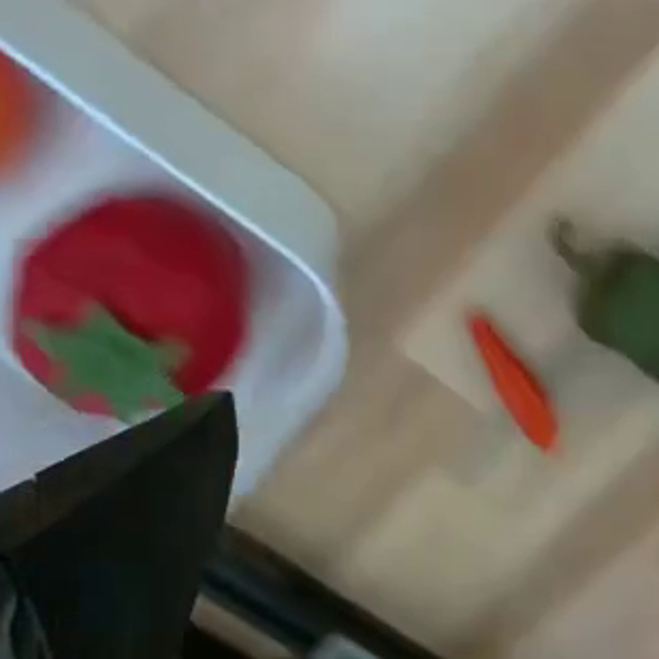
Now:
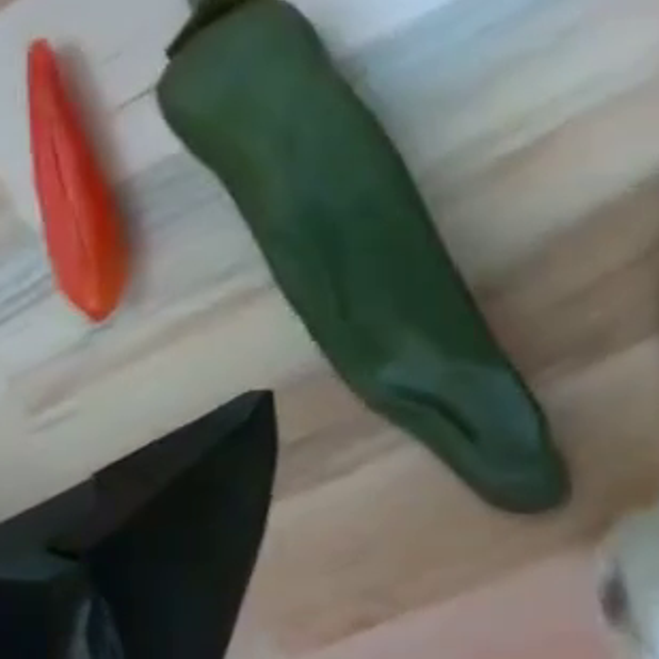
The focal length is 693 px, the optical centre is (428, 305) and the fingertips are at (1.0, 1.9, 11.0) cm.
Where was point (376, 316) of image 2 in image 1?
out of view
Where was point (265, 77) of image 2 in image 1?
[655, 300]
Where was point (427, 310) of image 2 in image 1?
out of view
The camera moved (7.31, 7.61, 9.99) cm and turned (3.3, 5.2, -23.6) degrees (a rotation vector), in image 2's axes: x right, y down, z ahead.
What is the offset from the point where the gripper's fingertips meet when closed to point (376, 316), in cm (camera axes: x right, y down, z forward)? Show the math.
Match in image 1: out of view, so can't triangulate
Depth by eye: about 13.6 cm
Right of the camera = (x - centre x) * depth / focal length = (376 - 428) * 13.6 / 693 = -1.0 cm
Down from the camera = (y - centre y) * depth / focal length = (316 - 305) * 13.6 / 693 = 0.2 cm
From the fingertips = (right, down, depth) - fingertips = (-1.0, 0.2, 13.6) - (1.0, 1.9, 11.0) = (-2.0, -1.7, 2.6) cm
Between the fingers? no
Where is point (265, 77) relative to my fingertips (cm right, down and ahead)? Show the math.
Match in image 1: (655, 300)
Lens distortion: small
Corrected for the turn = (655, 300) rotated by (-3.3, -5.2, 23.6) degrees = (565, 415)
Shift in y = 415 - 77 = 338 px
Pixels from centre = 415 - 305 = 110 px
Depth = (focal length * move down - pixels from centre * move ahead) / shift = (693 * 7.61 - 110 * 9.99) / 338 = (5273.73 - 1098.9) / 338 = 4174.83 / 338 = 12.4 cm
Right of the camera = (x - centre x) * depth / focal length = (265 - 428) * 12.4 / 693 = -2.9 cm
Down from the camera = (y - centre y) * depth / focal length = (77 - 305) * 12.4 / 693 = -4.1 cm
From the fingertips = (right, down, depth) - fingertips = (-2.9, -4.1, 12.4) - (1.0, 1.9, 11.0) = (-3.9, -6.0, 1.4) cm
Between the fingers? no
